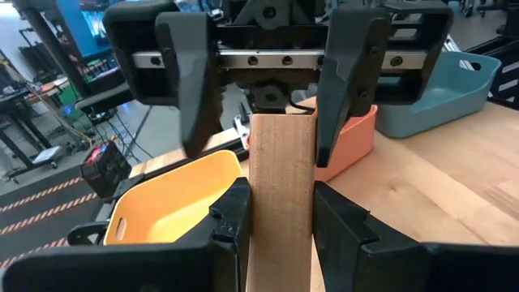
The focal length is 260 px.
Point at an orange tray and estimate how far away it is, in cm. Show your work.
Position in the image: (353, 146)
Edges: (330, 179), (376, 109)
Apparent size = √((376 - 330)² + (179 - 109)²) = 84 px
True size ≈ 13.0 cm
Distance = focal length × true size / apparent size = 260 × 13.0 / 84 = 40.2 cm
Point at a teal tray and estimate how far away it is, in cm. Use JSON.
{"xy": [458, 86], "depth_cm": 50.3}
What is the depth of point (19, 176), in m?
3.548
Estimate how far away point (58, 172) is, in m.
3.225
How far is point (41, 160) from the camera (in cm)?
343.8
